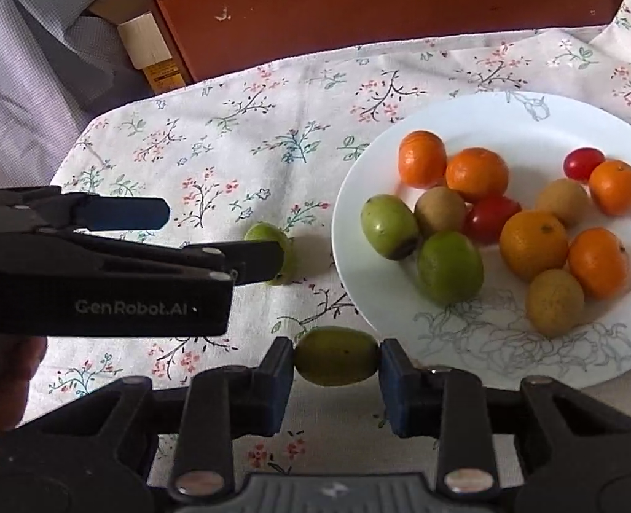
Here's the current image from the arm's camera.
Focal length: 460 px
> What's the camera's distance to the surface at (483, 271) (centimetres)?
19.7
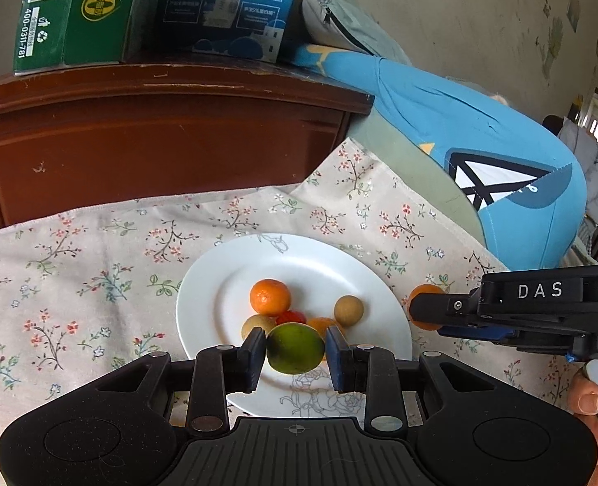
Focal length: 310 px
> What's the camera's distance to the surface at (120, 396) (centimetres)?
6.2
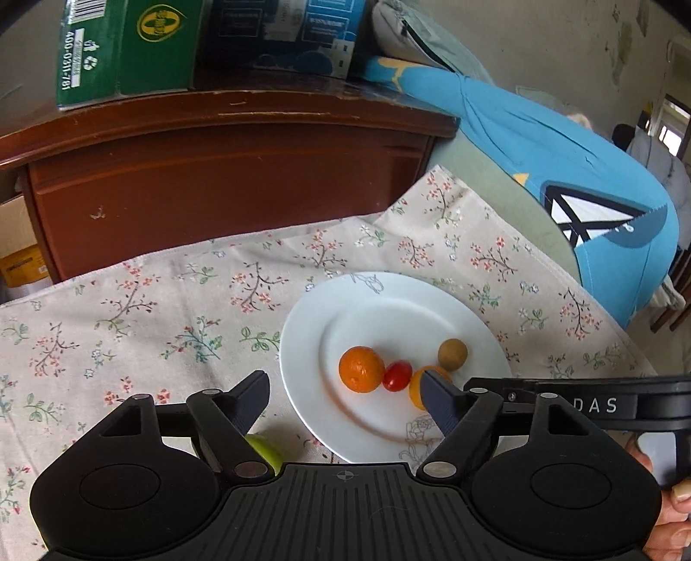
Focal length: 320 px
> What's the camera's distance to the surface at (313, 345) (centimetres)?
25.1
